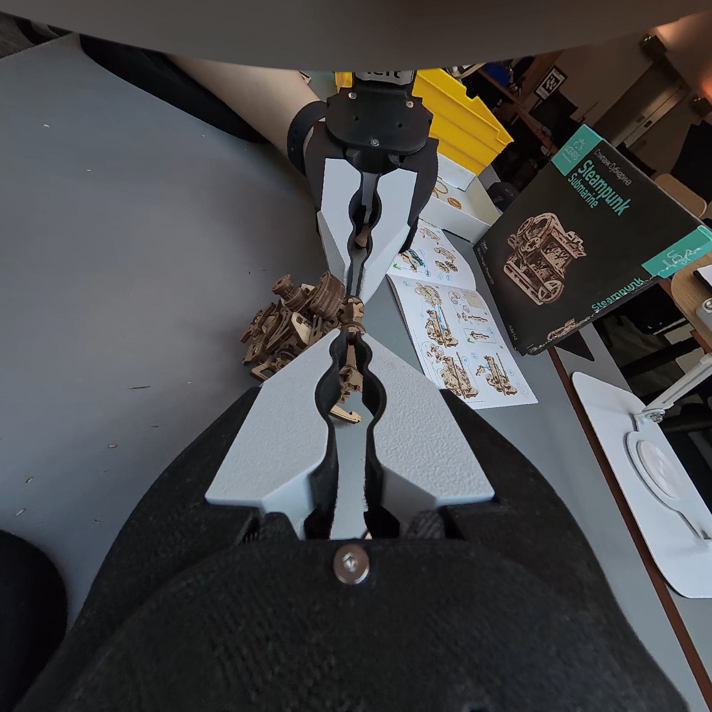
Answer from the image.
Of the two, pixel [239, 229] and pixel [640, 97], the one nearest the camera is pixel [239, 229].
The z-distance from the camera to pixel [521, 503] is 6.3 cm.
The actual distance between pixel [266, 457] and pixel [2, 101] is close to 33.1 cm.
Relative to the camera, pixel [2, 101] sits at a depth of 20.8 cm.
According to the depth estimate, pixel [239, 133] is 31.8 cm from the camera.
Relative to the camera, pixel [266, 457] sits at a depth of 7.3 cm.
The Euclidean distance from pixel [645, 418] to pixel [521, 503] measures 47.3 cm.
